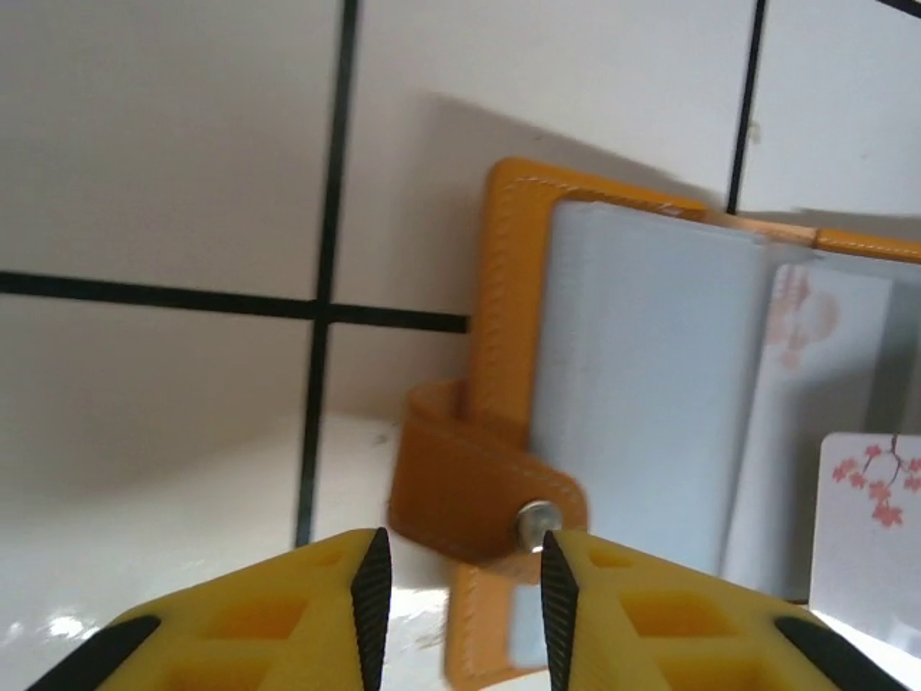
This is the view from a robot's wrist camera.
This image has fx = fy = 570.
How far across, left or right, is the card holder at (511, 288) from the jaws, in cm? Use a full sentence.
The off-center distance of the card holder at (511, 288) from the gripper centerline is 0.9 cm to the right.
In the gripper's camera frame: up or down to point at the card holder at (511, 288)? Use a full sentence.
To point straight at the card holder at (511, 288), the robot's hand shifts in its camera picture up.
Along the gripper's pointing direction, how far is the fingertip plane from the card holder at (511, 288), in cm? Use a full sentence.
For the fingertips to be even with the card holder at (511, 288), the arm must advance 3.7 cm.
